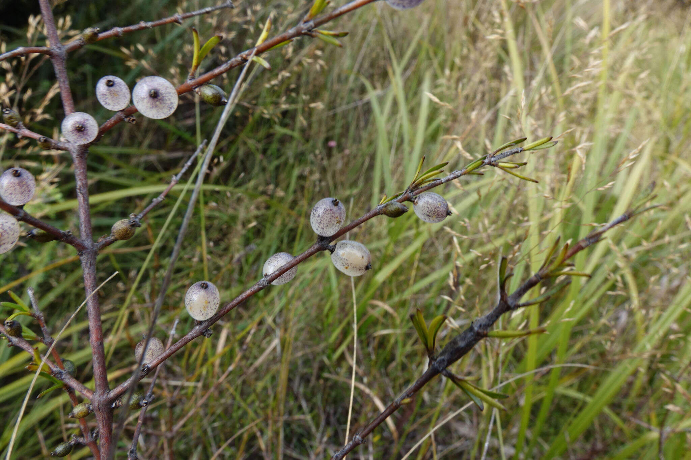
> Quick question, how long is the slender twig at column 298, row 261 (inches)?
2.8 inches or so.
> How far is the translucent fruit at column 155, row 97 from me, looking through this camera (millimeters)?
The camera is 80 millimeters from the translucent fruit at column 155, row 97.
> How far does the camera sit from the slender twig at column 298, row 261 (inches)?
Roughly 3.1 inches.
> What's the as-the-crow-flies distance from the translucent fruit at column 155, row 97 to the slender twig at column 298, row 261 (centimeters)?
I'd say 3.3 centimeters.
